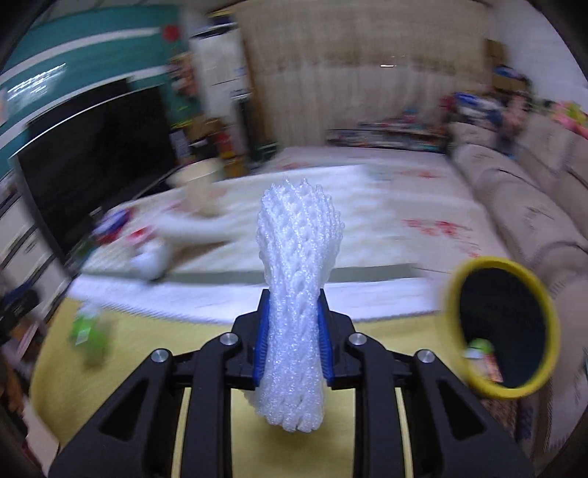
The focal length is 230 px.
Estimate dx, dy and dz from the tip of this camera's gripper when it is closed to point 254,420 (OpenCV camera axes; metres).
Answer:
(-0.030, 0.106, 0.007)

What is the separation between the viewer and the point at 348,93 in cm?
220.4

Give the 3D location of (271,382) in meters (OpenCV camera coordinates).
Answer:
(-0.008, 0.056, 0.076)

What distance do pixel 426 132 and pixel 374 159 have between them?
0.806 metres

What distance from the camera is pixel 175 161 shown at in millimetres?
1769

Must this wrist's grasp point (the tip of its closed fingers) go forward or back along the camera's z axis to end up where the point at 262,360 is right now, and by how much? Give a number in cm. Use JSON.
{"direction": "back", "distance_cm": 5.3}

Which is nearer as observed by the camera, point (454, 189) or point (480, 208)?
point (480, 208)

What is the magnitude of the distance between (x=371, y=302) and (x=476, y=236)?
45.81 inches

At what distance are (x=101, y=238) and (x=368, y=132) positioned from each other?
2.497m

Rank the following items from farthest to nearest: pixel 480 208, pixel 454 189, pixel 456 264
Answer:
pixel 454 189
pixel 480 208
pixel 456 264

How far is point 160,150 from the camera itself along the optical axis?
159.6cm

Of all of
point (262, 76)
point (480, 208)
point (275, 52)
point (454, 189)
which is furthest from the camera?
point (262, 76)

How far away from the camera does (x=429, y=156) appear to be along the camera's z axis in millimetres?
1792

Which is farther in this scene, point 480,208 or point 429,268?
point 480,208

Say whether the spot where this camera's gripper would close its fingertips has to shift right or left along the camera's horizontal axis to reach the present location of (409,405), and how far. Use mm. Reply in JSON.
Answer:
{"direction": "right", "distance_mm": 39}

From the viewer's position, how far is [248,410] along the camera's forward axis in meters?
0.143

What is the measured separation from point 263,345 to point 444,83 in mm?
2976

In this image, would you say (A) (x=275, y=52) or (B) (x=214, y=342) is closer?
(B) (x=214, y=342)

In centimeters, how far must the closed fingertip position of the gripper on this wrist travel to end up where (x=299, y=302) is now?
2.8

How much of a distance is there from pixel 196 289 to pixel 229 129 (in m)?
2.360

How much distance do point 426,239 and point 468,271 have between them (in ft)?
2.686

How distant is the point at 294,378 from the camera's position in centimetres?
7.7

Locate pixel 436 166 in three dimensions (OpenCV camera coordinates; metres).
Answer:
(1.290, -0.667, 1.623)

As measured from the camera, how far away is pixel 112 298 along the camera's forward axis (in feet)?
0.832

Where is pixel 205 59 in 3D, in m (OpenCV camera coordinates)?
(-0.916, -1.953, 1.701)

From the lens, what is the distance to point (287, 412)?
7.0 cm

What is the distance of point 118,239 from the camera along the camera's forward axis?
0.382 m
